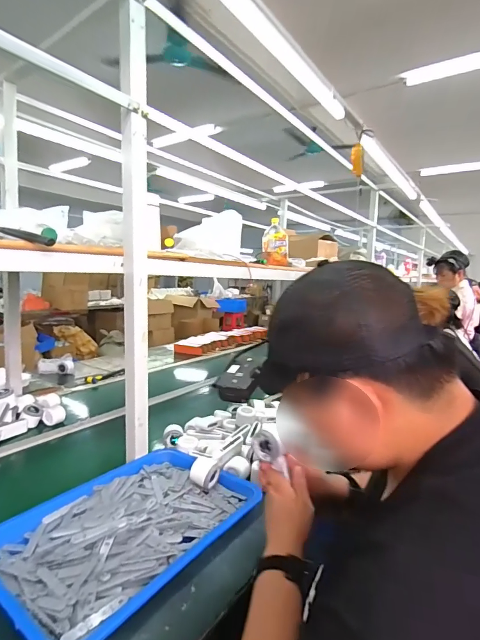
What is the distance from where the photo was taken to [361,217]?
8.911 ft

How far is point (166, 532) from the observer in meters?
0.69

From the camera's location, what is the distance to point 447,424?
409 mm

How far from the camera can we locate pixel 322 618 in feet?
1.32

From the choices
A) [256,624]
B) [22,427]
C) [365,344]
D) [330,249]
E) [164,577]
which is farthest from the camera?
[330,249]

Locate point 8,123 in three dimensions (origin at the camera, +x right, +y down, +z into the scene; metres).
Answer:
(-0.812, -0.689, 1.289)

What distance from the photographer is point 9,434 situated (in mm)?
1102

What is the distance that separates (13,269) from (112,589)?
587 millimetres

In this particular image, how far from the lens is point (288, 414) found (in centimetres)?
50.9

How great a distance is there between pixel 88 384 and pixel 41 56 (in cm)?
128.7

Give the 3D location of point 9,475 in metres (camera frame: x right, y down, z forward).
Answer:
(-0.866, 0.585, 1.382)

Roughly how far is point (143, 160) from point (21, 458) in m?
1.20

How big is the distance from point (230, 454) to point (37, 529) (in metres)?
0.42

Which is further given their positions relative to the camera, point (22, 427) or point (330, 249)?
point (330, 249)

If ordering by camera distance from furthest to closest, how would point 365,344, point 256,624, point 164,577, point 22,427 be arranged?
point 22,427 → point 164,577 → point 256,624 → point 365,344

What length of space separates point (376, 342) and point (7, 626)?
0.65 meters

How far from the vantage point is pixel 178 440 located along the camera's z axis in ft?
3.37

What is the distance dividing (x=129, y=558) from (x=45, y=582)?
0.13 m

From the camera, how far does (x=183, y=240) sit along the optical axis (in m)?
1.30

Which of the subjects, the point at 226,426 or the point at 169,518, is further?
the point at 226,426

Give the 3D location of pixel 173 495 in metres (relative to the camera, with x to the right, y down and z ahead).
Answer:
(-0.141, 0.373, 0.785)

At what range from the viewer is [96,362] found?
1991 mm

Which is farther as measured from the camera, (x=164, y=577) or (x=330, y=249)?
(x=330, y=249)
